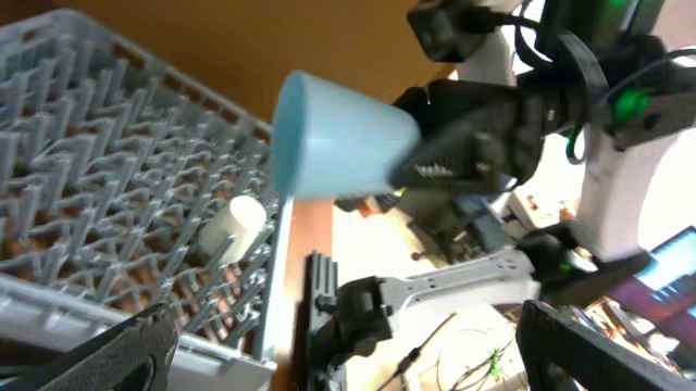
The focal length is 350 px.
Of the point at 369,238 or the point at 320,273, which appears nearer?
the point at 320,273

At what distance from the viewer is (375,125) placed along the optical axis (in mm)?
207

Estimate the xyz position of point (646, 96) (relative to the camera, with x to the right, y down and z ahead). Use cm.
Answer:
(21.8, -7.3, 25.6)

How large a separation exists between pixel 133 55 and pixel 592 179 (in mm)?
746

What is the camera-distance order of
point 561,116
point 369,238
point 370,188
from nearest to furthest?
point 370,188, point 561,116, point 369,238

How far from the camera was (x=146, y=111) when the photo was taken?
0.66 m

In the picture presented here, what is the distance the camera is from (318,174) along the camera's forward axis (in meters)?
0.19

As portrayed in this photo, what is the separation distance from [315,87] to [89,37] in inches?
25.77

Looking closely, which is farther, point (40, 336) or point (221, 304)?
point (221, 304)

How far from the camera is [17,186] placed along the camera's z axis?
1.411 ft

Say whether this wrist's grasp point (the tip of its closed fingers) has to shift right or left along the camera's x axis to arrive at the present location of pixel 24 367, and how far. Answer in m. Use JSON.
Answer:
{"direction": "left", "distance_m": 0.300}

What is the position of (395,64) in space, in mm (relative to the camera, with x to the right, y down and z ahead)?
(97, -276, 738)

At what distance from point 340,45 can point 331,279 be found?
1.507ft

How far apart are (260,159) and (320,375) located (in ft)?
1.39

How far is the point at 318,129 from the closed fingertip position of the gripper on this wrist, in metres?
0.11

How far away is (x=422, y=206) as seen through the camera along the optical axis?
9.561 ft

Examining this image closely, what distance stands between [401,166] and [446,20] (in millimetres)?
103

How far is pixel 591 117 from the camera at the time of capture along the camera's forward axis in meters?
0.28

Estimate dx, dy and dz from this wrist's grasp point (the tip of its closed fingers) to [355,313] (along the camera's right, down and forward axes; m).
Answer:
(0.009, 0.121, 0.369)

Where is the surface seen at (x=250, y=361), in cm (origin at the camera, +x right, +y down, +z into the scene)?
(-10.6, 17.8, 37.8)

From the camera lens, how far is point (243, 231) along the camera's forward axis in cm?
49.2

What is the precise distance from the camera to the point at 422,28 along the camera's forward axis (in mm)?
247

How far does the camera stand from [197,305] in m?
0.47

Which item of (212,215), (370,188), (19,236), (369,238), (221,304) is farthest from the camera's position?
(369,238)

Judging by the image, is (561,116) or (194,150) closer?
(561,116)

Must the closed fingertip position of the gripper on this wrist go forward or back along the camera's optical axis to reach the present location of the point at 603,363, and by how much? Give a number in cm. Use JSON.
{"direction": "back", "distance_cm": 3.1}

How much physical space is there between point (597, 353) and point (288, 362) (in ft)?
1.70
